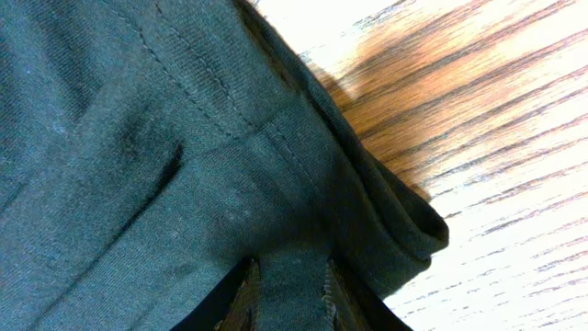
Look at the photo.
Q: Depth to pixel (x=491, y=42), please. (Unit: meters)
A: 0.071 m from the camera.
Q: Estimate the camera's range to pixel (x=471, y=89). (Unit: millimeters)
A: The camera is 75 mm from pixel (x=471, y=89).
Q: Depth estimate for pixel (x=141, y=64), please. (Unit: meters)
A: Its depth is about 0.078 m.
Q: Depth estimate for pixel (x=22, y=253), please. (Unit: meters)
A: It's about 0.098 m away.
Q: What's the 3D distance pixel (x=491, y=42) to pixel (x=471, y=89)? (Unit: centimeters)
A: Around 1.1 cm, point to point.
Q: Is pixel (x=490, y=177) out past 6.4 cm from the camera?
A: yes
